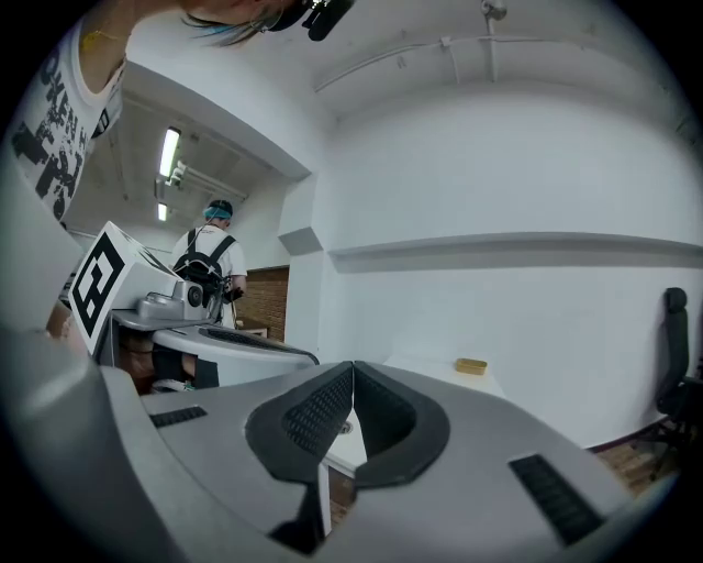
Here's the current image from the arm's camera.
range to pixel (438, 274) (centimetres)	105.4
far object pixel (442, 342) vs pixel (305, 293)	pixel (305, 293)
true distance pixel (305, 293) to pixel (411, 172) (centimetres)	128.9
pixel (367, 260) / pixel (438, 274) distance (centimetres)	56.6
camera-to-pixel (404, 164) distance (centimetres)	113.5
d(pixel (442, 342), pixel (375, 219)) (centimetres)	97.7
